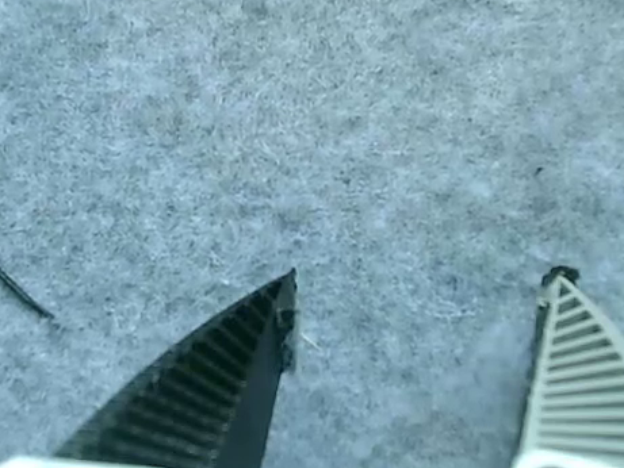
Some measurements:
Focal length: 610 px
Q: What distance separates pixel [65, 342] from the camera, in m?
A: 0.156
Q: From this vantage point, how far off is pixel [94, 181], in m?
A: 0.162
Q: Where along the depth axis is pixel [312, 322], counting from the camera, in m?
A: 0.143
